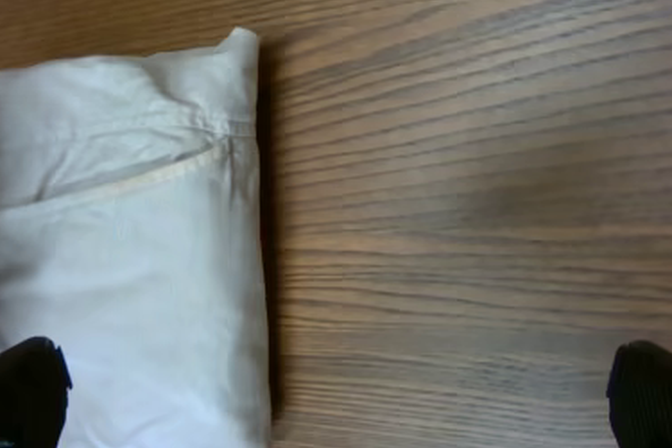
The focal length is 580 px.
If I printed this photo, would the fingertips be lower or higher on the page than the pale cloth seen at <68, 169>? lower
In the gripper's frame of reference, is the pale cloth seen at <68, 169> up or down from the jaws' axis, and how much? 2.4 in down
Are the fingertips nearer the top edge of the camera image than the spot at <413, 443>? yes
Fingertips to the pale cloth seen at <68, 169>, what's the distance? roughly 10.2 in
